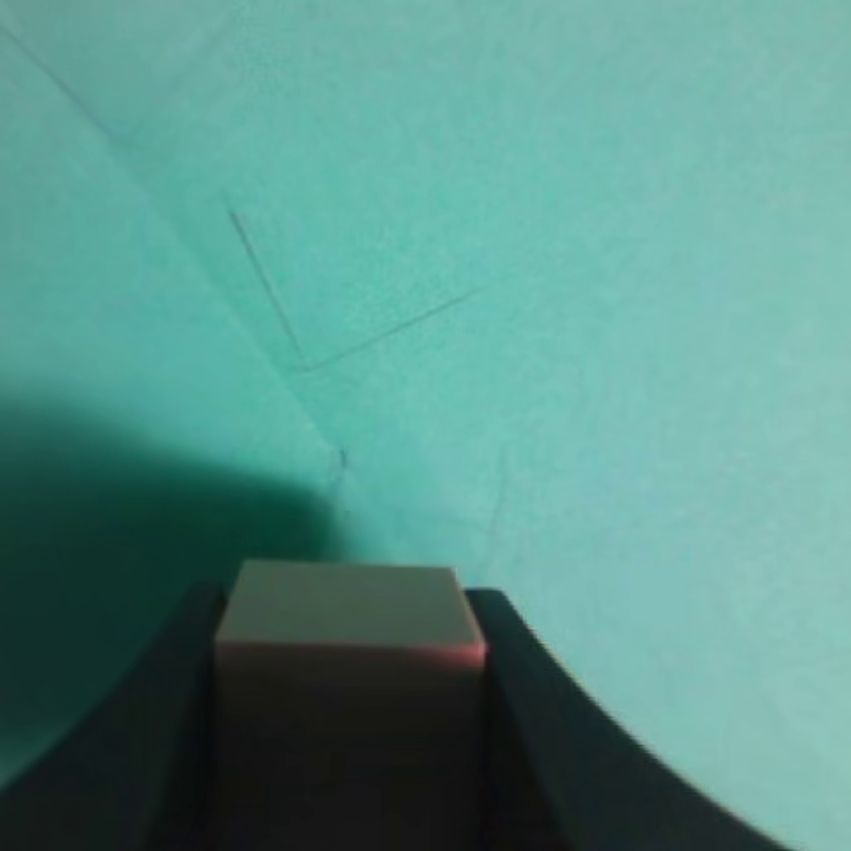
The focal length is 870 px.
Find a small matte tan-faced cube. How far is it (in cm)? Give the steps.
Position in the image: (348, 663)
Endpoints: (217, 706), (481, 706)
Apparent size = 481 - 217 = 264 px
Actual size ≈ 2.9 cm
Distance = focal length × actual size / apparent size = 870 × 2.9 / 264 = 9.6 cm
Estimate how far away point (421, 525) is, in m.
0.153
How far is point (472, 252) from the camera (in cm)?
14.4
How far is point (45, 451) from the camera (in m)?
0.147
